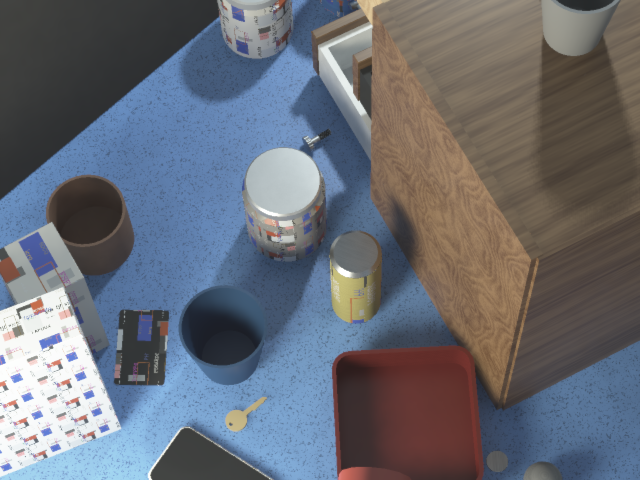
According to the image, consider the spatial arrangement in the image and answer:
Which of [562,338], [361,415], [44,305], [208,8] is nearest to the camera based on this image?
[44,305]

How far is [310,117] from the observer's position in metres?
1.922

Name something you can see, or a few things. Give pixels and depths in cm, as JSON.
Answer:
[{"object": "bolt", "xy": [315, 140], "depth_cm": 189.5}, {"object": "coin", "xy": [497, 461], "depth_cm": 174.8}]

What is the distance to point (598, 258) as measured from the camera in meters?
1.487

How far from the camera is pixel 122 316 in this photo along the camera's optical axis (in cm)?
182.6

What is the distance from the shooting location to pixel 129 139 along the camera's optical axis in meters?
1.916

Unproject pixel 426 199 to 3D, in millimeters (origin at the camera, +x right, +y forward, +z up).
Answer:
(104, 1649, 40)

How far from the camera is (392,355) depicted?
1.764 metres

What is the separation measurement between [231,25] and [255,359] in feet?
1.318

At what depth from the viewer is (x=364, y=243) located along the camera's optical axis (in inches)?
67.28

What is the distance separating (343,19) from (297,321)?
33.9cm

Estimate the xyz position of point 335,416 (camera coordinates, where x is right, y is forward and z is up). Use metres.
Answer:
(0.016, 1.728, -0.181)

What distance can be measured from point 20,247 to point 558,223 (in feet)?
1.801

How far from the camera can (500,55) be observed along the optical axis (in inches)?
58.85

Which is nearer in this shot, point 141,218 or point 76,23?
point 141,218

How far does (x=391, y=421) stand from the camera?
1768 millimetres

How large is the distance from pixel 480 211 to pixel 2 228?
62.7 cm

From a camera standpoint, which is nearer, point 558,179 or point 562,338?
point 558,179
